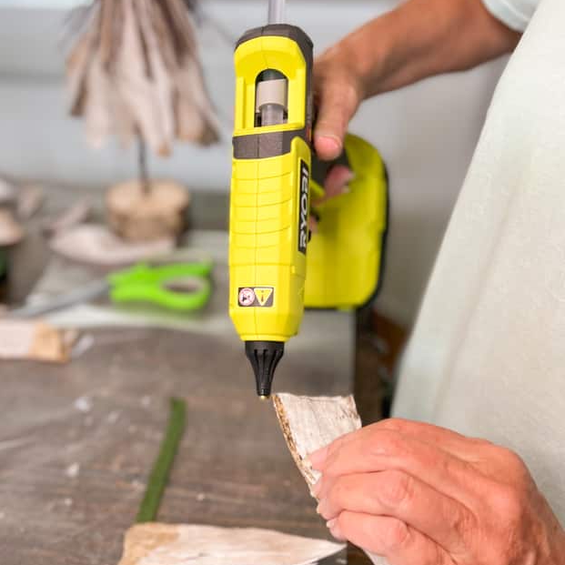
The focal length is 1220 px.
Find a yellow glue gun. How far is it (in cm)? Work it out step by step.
Pixel: (289, 204)
Opposite edges: (270, 392), (281, 24)
Size in pixels = sqrt((281 - 270)^2 + (392 - 24)^2) = 368 px
Physical size: about 18.5 cm
Distance from the camera = focal length * physical size / size in pixels = 1220 * 18.5 / 368 = 61.3 cm
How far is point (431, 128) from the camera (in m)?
1.159
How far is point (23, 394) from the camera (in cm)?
78.6
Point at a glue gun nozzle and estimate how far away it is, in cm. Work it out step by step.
Pixel: (264, 363)
Opposite edges: (263, 341), (264, 398)
Size in pixels = sqrt((264 - 263)^2 + (398 - 341)^2) = 57 px
Physical size: about 2.9 cm
Distance from the camera = focal length * physical size / size in pixels = 1220 * 2.9 / 57 = 62.1 cm
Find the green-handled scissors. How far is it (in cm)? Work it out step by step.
Pixel: (139, 288)
Opposite edges: (10, 312), (210, 279)
Size in pixels = sqrt((210 - 10)^2 + (312 - 279)^2) = 203 px
Physical size: about 14.9 cm
Distance from the camera = focal length * physical size / size in pixels = 1220 * 14.9 / 203 = 89.5 cm
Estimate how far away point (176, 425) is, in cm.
75.5
